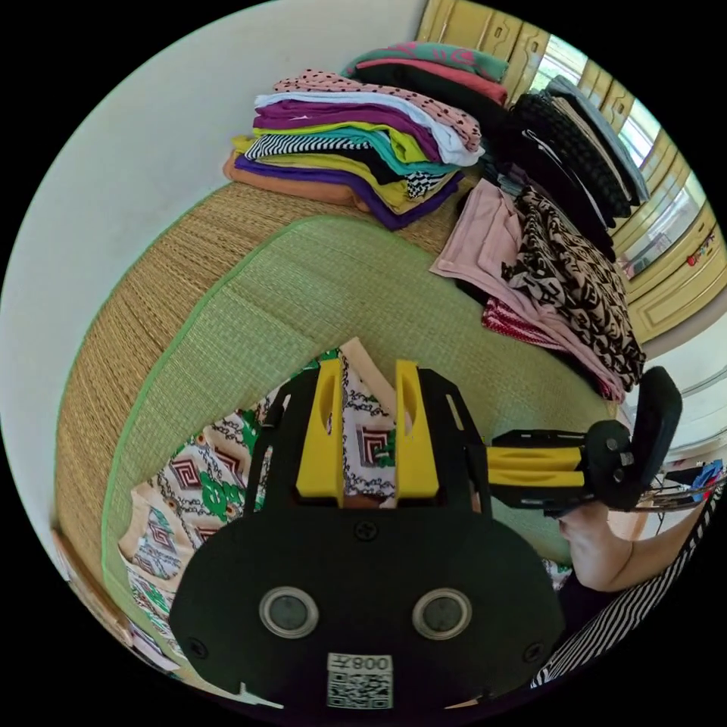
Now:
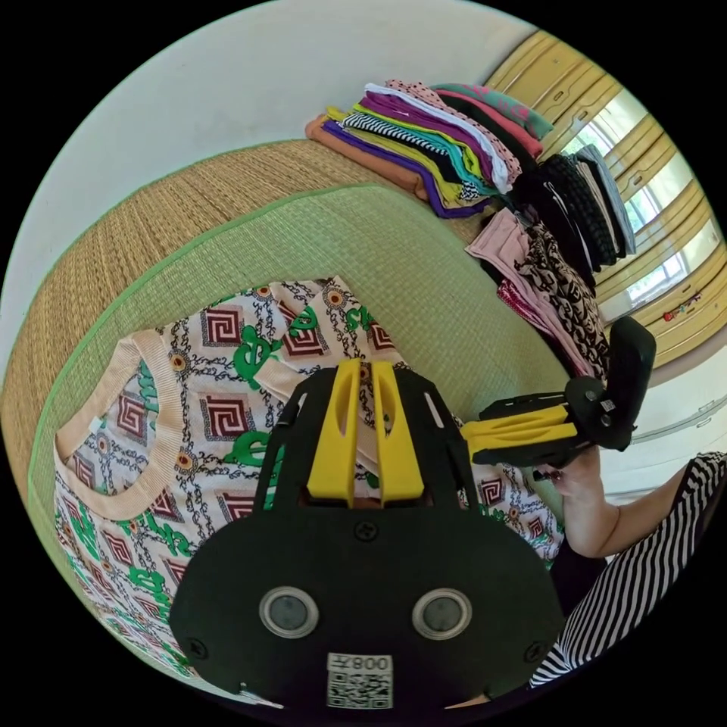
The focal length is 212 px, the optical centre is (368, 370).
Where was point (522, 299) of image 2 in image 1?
[518, 318]
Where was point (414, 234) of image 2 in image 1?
[349, 285]
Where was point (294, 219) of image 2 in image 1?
[204, 338]
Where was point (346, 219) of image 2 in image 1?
[257, 310]
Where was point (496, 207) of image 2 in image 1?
[475, 175]
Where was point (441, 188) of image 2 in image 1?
[381, 194]
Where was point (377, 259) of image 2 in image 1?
[294, 360]
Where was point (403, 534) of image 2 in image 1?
on the gripper
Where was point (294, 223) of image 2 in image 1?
[205, 345]
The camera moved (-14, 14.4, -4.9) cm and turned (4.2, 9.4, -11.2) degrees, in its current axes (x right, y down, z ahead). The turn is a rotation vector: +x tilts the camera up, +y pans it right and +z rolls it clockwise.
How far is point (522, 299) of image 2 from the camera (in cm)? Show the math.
Match in image 1: (518, 318)
Lens distortion: too large to triangulate
Depth ≈ 39.7 cm
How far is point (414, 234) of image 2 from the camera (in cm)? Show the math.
Match in image 1: (349, 285)
Lens distortion: too large to triangulate
Depth ≈ 34.3 cm
